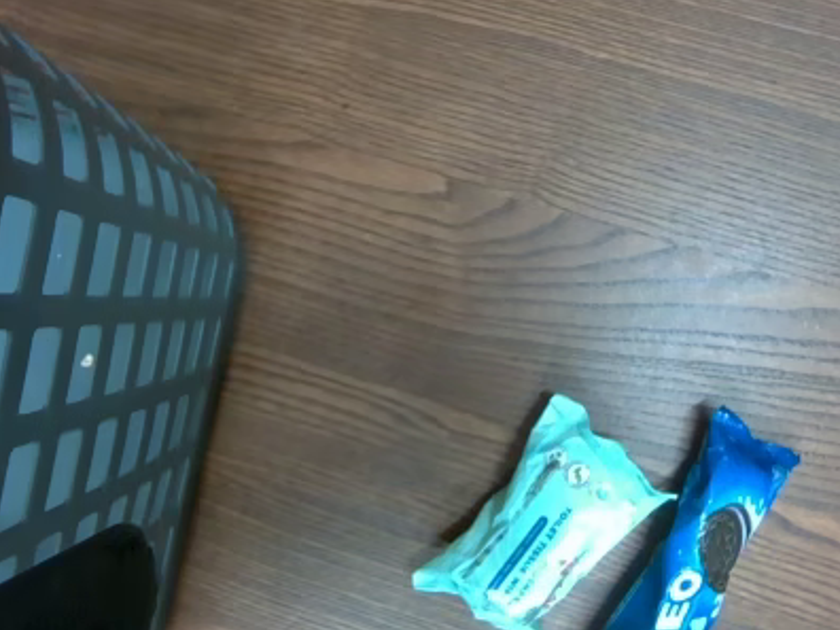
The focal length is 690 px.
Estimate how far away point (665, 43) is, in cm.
38.6
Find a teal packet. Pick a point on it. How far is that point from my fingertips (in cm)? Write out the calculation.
Where the fingertips would meet: at (502, 566), depth ≈ 9.5 cm
Teal packet: at (578, 497), depth ≈ 35.7 cm
Forward = object depth − fingertip depth = 35.7 − 9.5 = 26.2 cm
Right of the fingertips ≈ 3.7 cm
Down from the fingertips ≈ 5.7 cm
Straight-line distance = √(forward² + right² + down²) = √(26.2² + 3.7² + 5.7²) = 27.1 cm
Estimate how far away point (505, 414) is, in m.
0.392
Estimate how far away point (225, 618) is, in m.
0.400
